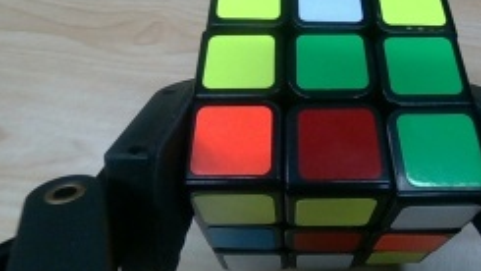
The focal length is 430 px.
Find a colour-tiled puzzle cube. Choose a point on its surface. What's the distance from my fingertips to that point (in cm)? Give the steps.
Where the fingertips would meet: pixel (315, 116), depth: about 11.2 cm
Colour-tiled puzzle cube: pixel (338, 173), depth: about 6.9 cm
Forward = object depth - fingertip depth = 6.9 - 11.2 = -4.3 cm
Right of the fingertips: about 0.0 cm
Down from the fingertips: about 0.7 cm
Distance = sqrt(forward^2 + right^2 + down^2) = sqrt((-4.3)^2 + 0.0^2 + 0.7^2) = 4.4 cm
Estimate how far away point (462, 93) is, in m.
0.08
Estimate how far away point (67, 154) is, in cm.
15.6
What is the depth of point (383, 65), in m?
0.08
